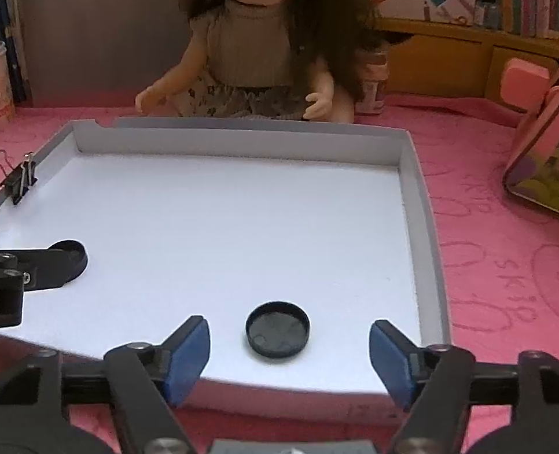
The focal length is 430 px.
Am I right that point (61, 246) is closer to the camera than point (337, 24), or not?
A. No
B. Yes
B
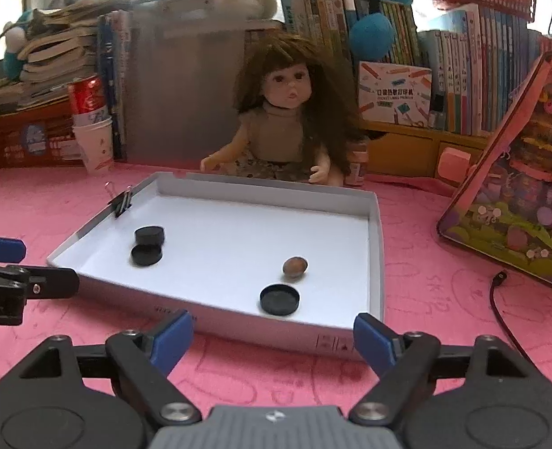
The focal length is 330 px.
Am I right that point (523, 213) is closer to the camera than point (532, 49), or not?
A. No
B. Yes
B
